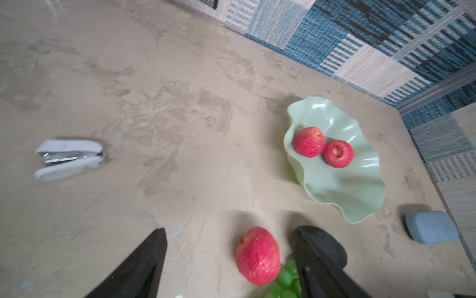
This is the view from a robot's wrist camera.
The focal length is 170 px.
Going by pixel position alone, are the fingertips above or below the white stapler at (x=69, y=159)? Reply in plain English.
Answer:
In the image, the fingertips are below the white stapler at (x=69, y=159).
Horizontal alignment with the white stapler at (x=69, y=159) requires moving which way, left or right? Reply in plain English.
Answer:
Hmm, left.
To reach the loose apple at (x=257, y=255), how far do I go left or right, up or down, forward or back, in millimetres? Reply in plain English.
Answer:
You'd move 35 mm to the right, 109 mm down and 58 mm forward.
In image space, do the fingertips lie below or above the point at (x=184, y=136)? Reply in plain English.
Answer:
The fingertips appear below the point at (x=184, y=136) in the picture.
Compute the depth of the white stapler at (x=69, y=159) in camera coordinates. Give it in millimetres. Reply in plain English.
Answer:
It's 191 mm away.
